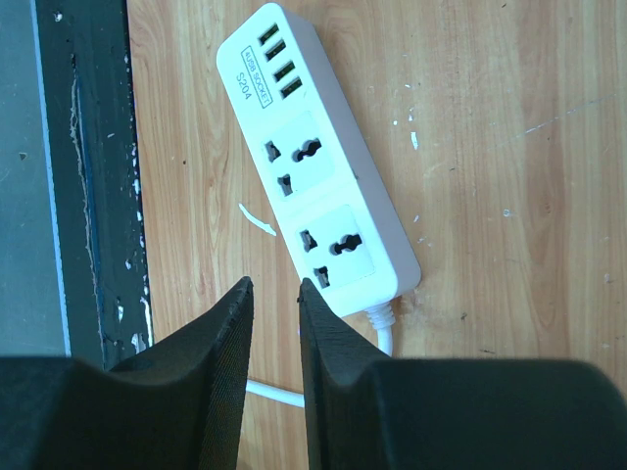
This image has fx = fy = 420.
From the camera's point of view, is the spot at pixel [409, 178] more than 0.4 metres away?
No.
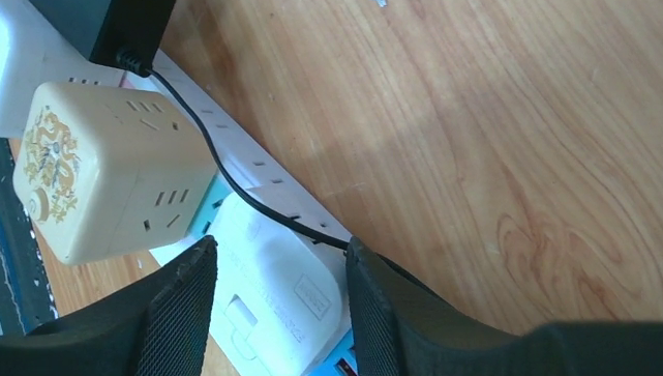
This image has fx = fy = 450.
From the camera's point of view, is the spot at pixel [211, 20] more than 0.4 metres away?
No.
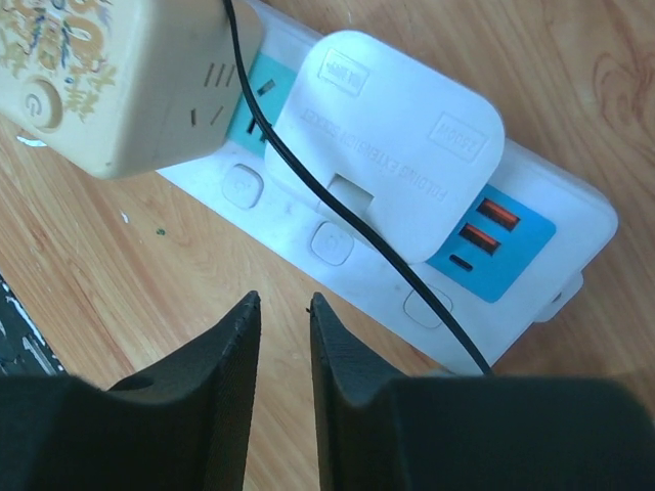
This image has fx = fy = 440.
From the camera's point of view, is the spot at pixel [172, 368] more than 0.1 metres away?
No.
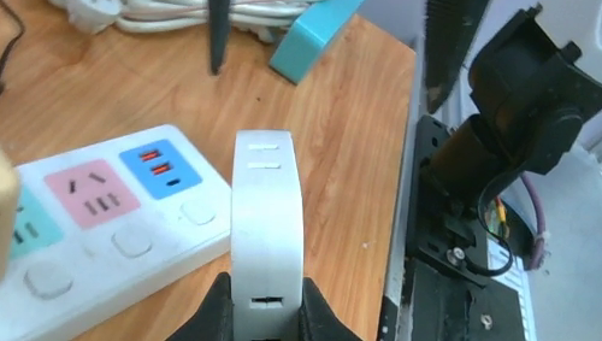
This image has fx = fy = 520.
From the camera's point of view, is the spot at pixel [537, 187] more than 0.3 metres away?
Yes.
